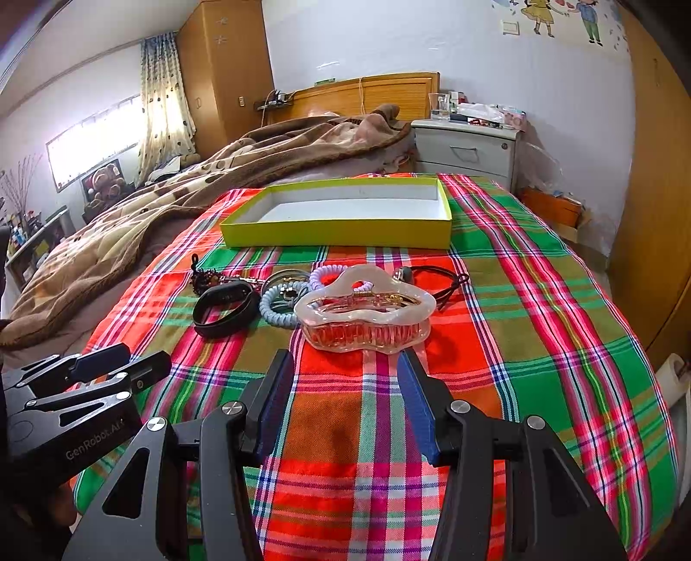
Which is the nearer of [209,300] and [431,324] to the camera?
[431,324]

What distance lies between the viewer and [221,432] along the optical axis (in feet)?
0.21

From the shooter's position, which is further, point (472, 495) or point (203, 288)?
point (203, 288)

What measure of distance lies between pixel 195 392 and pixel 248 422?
4.80 inches

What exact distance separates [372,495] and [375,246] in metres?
0.23

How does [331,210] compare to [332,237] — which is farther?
[331,210]

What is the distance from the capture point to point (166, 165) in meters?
1.85

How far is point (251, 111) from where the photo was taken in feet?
5.61

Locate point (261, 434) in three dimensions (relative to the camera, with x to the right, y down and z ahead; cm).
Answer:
(-2.5, 4.3, 6.8)

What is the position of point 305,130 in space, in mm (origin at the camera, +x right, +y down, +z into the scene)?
(-211, -884, 1271)

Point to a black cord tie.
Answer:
(441,281)

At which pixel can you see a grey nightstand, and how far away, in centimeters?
(467, 149), 78.1 centimeters

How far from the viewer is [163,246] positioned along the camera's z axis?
50.9cm

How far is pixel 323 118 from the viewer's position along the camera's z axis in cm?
128.8

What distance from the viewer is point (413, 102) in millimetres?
1089

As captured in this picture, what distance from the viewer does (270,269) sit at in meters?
0.27

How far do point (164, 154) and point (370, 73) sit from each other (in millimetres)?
1997

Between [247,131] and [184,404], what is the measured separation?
7.261 feet

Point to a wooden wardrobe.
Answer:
(661,216)

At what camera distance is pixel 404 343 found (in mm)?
170

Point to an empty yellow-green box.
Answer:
[341,216]
